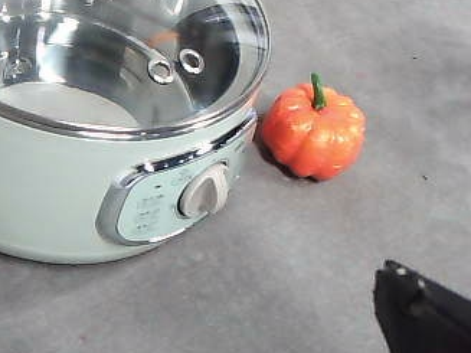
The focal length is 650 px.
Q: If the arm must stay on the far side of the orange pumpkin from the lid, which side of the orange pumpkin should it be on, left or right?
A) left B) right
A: B)
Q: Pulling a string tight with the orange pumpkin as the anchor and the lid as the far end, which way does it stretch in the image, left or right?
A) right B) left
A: B)
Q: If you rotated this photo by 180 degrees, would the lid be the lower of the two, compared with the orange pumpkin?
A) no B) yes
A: B)
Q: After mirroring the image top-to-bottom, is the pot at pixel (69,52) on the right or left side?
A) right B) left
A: B)
